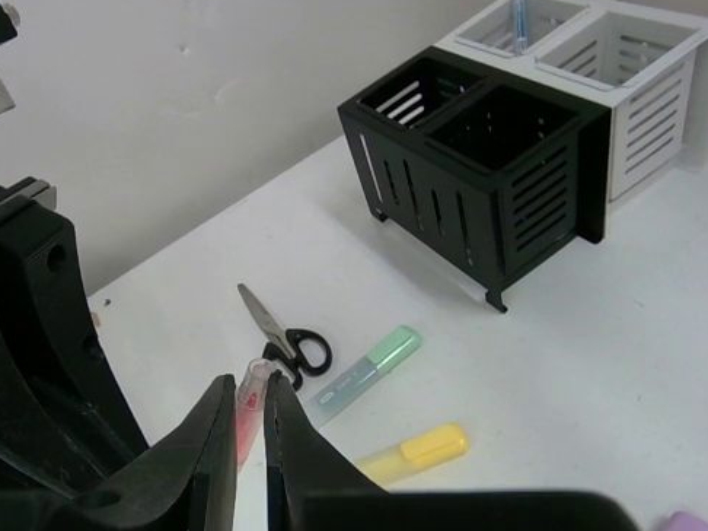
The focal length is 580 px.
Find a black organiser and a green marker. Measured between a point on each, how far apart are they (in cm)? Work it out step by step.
Black organiser: pixel (449, 120), depth: about 43.5 cm
Green marker: pixel (404, 340), depth: about 46.6 cm
Offset across the image: about 17.1 cm
Depth offset = 46.6 - 43.5 = 3.1 cm
Total distance = sqrt(offset across the image^2 + depth offset^2) = sqrt(17.1^2 + 3.1^2) = 17.4 cm
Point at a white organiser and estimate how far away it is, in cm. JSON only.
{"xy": [643, 80], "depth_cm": 38.5}
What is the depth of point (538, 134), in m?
0.43
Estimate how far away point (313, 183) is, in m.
0.66
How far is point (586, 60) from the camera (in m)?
0.46
